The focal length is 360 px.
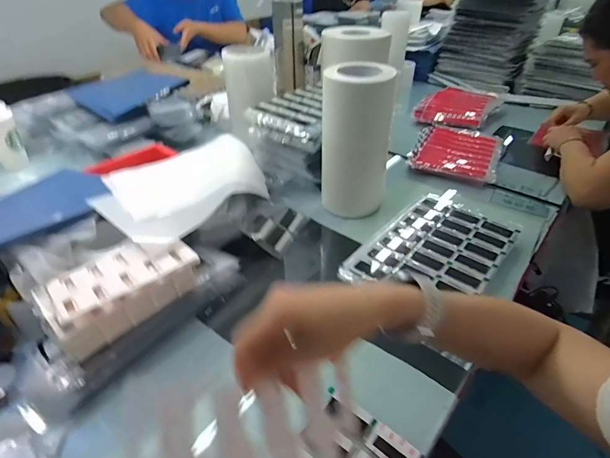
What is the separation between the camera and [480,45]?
4.786ft

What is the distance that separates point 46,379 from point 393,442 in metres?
0.424

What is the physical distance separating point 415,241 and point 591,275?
28.52 inches

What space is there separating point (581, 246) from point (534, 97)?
2.418ft

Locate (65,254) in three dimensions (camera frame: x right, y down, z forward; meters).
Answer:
(-0.357, 0.037, 0.542)

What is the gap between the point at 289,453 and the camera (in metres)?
0.274

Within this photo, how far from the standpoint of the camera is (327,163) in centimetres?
75.6

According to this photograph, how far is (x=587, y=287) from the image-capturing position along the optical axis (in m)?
1.039

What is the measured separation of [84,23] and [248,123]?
2.166m

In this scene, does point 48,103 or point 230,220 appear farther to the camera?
point 48,103

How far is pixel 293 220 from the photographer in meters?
0.738

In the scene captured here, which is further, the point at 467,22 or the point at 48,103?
the point at 467,22

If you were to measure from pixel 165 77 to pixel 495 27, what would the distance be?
1265mm

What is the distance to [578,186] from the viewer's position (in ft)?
3.382

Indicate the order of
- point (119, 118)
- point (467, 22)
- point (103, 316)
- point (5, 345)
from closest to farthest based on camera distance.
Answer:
1. point (103, 316)
2. point (5, 345)
3. point (119, 118)
4. point (467, 22)

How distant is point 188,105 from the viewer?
3.059 feet

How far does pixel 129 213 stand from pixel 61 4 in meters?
2.407

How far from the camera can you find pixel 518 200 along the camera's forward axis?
84.2 cm

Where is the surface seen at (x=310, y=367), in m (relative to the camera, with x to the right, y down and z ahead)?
(0.005, 0.114, 0.300)

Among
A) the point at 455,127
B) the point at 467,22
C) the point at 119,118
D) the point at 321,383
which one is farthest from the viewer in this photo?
the point at 467,22

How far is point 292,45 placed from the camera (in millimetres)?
1045

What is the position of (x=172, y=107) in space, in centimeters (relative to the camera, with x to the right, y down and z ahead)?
(-33.6, -30.8, 92.0)

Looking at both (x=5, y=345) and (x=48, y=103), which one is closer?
(x=5, y=345)
